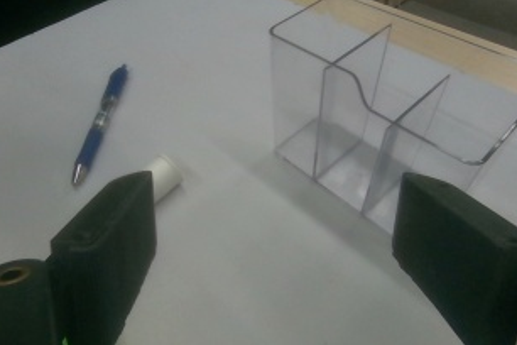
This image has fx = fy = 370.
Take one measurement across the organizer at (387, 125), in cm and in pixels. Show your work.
Real span ~ 11.5 cm
Edge pixels: (321, 185), (431, 27)
Span in the image = sqrt((431 - 321)**2 + (185 - 27)**2) = 193 px
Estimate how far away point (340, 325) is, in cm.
20.0
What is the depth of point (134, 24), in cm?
42.7
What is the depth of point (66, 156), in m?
0.299
